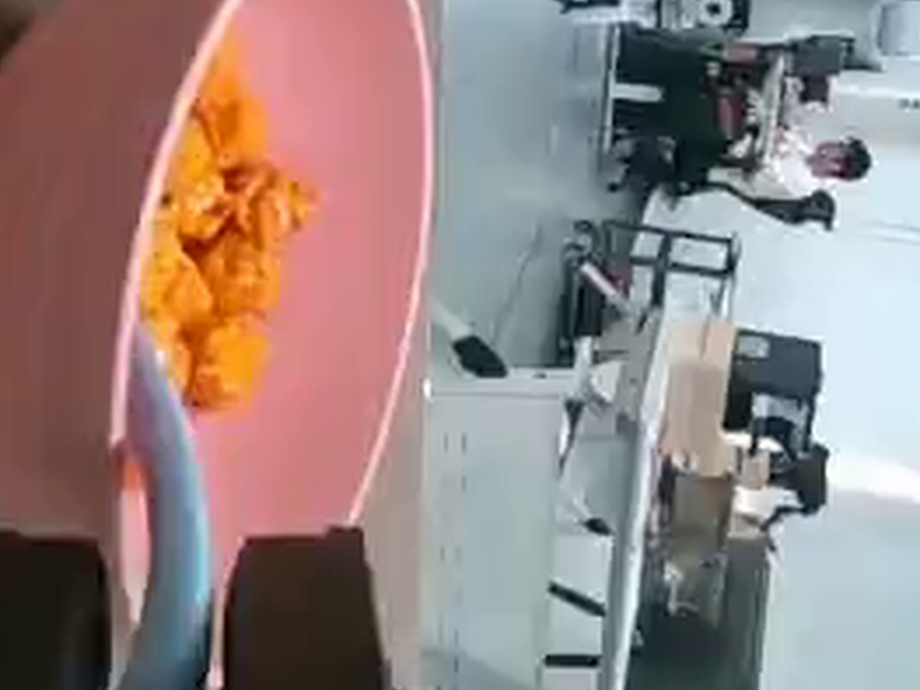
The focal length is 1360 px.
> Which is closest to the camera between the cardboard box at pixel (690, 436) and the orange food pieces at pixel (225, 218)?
orange food pieces
